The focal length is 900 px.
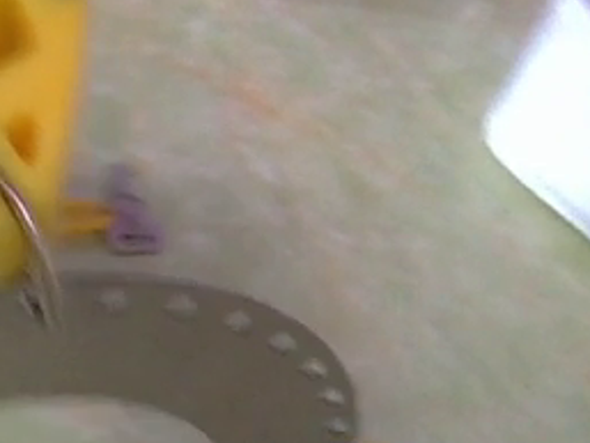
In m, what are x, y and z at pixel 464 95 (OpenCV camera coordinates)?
(0.093, -0.071, 0.520)

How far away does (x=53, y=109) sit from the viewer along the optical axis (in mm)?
113

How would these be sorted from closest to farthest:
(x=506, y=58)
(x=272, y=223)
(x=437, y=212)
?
(x=272, y=223) → (x=437, y=212) → (x=506, y=58)

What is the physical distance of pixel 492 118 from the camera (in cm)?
49.8

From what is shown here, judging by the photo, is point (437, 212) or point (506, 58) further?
point (506, 58)

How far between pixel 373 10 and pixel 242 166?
0.177 m

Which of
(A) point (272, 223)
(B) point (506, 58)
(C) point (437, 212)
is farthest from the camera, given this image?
(B) point (506, 58)

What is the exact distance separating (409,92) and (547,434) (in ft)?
0.666

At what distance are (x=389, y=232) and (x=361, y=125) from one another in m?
0.073

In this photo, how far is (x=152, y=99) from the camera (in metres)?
0.444

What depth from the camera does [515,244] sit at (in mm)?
449

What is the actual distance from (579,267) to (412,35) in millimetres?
175

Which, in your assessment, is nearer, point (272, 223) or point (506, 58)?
point (272, 223)

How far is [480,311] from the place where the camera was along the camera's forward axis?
0.414 meters

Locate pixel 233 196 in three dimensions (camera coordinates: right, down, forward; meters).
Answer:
(-0.029, -0.012, 0.416)

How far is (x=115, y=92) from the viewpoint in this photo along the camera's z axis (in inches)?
17.27

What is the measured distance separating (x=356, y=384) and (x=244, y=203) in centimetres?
9.8

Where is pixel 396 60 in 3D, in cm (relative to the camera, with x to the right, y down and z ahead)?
(5.6, -9.3, 52.5)

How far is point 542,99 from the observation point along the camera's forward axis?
0.458m

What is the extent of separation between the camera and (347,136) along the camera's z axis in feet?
1.535

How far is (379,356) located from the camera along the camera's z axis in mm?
379

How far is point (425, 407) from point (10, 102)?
0.943 feet
